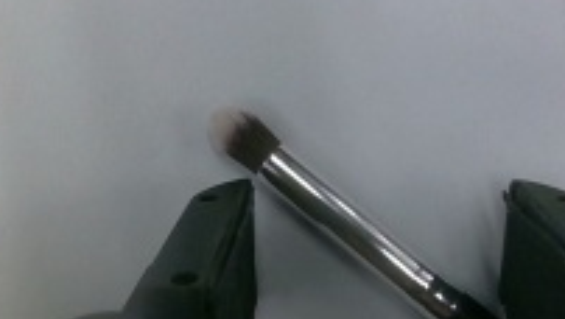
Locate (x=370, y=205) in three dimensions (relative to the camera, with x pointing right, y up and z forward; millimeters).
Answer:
(16, -8, 109)

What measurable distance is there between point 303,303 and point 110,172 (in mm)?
42

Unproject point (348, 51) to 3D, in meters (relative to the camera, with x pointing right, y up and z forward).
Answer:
(0.012, 0.019, 0.110)

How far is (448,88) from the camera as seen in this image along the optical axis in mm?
108

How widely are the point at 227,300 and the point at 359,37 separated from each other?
0.189 ft

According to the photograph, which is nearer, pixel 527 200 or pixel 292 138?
pixel 527 200

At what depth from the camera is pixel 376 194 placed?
0.356 feet

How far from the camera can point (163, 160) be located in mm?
112

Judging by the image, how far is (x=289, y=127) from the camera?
111 millimetres

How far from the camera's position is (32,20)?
0.380 ft

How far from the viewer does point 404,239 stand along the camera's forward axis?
10.8cm

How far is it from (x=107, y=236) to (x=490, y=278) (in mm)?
70

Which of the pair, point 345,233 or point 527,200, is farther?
point 345,233

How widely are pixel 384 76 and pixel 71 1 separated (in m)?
0.059

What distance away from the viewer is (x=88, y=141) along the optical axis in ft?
0.373

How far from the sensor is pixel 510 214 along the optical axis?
0.086 m

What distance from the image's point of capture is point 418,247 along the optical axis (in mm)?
107

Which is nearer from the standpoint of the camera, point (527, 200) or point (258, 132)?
point (527, 200)

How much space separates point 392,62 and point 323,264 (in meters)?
0.038

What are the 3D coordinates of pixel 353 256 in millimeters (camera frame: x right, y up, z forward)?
(13, -17, 108)

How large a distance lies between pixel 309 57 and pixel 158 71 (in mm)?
28
